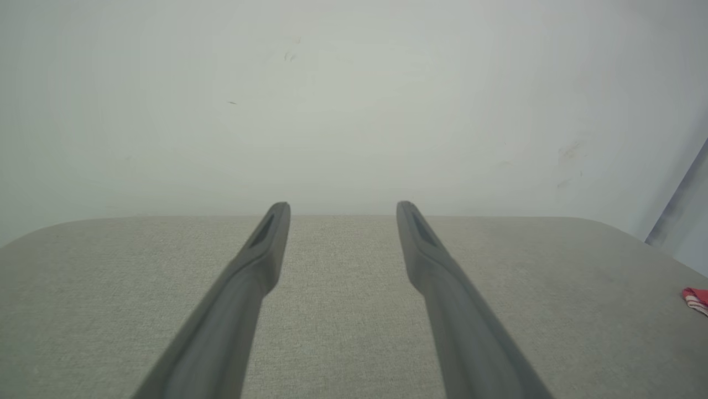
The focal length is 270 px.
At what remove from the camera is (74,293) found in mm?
262

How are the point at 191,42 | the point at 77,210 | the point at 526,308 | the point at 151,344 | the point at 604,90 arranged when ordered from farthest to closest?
1. the point at 604,90
2. the point at 77,210
3. the point at 191,42
4. the point at 526,308
5. the point at 151,344

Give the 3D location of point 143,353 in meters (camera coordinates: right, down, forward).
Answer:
(-0.174, 0.136, 0.214)

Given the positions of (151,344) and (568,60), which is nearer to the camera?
(151,344)

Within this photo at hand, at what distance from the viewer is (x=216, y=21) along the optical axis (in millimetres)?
467

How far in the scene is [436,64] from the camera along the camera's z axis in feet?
1.84

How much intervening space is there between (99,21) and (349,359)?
0.64m

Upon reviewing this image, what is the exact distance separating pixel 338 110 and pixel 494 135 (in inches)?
15.07

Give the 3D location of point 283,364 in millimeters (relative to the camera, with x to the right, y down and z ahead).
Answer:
(-58, 145, 219)

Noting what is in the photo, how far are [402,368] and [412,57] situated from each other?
0.54 metres

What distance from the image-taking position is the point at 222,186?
0.58 meters

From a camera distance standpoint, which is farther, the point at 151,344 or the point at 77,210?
the point at 77,210

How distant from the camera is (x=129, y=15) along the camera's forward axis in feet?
1.44

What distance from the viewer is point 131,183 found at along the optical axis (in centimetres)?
55.0

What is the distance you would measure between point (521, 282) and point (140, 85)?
698mm

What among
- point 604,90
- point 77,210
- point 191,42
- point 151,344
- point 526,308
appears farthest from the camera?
point 604,90

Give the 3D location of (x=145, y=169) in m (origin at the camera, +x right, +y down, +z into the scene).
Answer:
(-0.428, -0.041, 0.544)

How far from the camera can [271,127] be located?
1.819 feet

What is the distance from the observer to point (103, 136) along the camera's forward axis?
506 millimetres

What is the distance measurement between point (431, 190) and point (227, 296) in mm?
658

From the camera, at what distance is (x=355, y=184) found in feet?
2.09

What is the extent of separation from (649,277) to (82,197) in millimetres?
1038

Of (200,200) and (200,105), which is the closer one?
(200,105)
